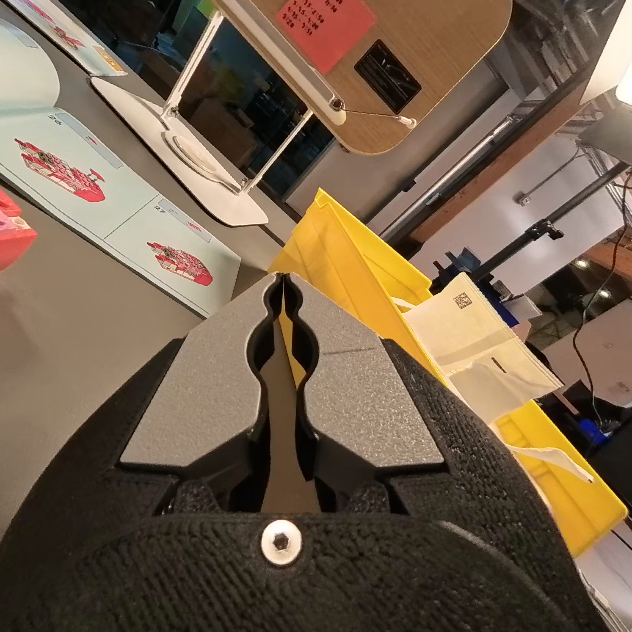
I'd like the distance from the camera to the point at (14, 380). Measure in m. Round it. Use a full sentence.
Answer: The estimated depth of the point at (14, 380) from the camera is 0.12 m.
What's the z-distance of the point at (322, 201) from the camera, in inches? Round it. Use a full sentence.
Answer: Relative to the camera, the point at (322, 201) sits at a depth of 13 in.
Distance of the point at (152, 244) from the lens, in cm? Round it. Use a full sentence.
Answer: Seen from the camera, the point at (152, 244) lies at a depth of 24 cm.
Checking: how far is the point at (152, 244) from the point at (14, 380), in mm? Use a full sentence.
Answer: A string stretched from the point at (152, 244) to the point at (14, 380) would measure 142 mm.
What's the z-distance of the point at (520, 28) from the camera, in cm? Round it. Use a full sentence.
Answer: The camera is separated from the point at (520, 28) by 319 cm.
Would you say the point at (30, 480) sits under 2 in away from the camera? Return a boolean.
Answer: False
